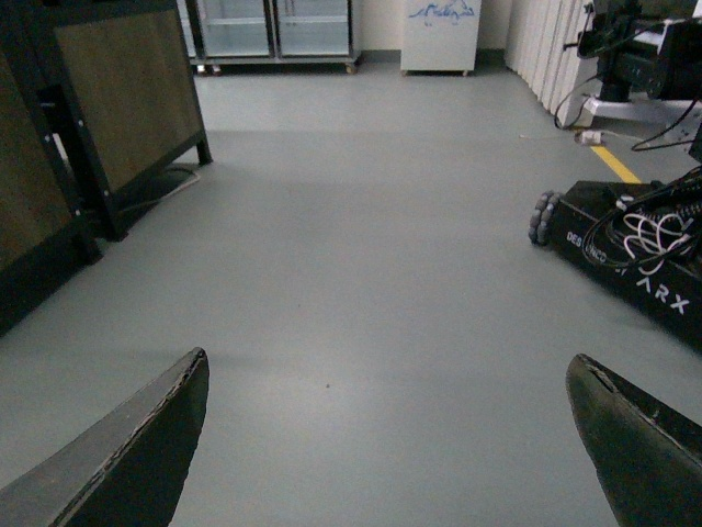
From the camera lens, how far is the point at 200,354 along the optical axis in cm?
9.7

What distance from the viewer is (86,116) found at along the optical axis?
3.865 ft

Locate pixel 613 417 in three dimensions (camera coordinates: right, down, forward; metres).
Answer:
(0.050, 0.029, 0.083)

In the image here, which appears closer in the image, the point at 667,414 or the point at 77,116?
the point at 667,414

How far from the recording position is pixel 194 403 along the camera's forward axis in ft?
0.294

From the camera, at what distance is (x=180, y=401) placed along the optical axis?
8.3 cm

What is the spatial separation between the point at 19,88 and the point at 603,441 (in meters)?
1.295

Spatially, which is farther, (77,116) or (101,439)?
(77,116)

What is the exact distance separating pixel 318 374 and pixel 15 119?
903mm

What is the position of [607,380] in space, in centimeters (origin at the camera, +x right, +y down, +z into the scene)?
(5.1, 2.2, 8.7)

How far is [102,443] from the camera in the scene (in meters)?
0.069

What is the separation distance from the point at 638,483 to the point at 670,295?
0.902m

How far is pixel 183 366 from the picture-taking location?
0.288ft

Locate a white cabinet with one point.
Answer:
(439, 34)

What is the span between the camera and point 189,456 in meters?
0.088

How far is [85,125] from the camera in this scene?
117.2cm
